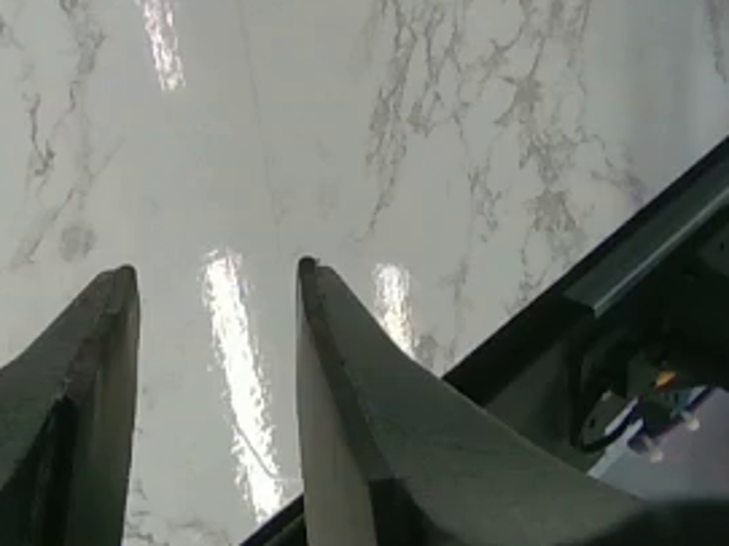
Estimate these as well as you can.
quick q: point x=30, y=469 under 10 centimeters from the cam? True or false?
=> True.
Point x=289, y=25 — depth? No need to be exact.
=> It's roughly 35 centimeters from the lens.
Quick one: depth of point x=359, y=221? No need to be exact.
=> I'd say 42 centimeters.
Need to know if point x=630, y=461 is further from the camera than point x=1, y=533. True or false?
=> True.
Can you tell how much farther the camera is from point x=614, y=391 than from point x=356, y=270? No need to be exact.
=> Around 20 centimeters deeper.
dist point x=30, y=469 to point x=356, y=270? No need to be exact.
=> 35 centimeters or so.
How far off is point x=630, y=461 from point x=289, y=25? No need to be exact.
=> ~45 centimeters
